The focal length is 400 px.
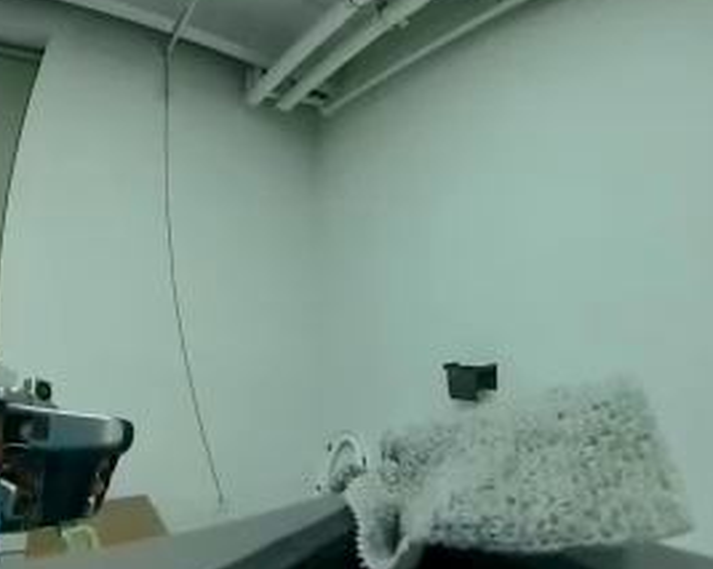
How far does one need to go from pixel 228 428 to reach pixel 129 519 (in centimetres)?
64.1

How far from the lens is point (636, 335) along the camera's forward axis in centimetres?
100.5

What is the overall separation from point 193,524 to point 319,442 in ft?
2.490

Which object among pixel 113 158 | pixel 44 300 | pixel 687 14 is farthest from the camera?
pixel 113 158

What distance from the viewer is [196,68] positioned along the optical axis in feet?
6.568

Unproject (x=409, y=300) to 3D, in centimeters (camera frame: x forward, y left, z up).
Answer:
(173.4, -22.8, -6.9)

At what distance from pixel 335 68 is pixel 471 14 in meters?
0.695

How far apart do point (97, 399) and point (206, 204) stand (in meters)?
1.021

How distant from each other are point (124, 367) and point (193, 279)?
504mm

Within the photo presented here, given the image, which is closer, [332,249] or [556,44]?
[556,44]

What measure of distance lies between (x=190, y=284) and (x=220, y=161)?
2.129 ft

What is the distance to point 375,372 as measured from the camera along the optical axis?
1876mm

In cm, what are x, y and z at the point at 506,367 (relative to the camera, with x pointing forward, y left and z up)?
(134.5, -52.3, -29.5)

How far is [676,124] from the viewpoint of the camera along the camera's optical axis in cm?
93.1

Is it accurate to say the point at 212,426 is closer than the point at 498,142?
No

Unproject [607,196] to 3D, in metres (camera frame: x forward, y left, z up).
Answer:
(1.100, -0.777, 0.283)

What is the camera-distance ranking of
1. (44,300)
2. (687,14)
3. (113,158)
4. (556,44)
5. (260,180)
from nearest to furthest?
(687,14), (556,44), (44,300), (113,158), (260,180)

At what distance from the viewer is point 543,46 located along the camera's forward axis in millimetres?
1294

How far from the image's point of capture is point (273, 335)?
6.869 ft

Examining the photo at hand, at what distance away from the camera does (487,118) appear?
1480mm

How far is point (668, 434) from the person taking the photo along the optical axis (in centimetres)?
89.8

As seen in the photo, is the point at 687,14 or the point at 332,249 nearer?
the point at 687,14

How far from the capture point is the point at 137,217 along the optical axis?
69.87 inches
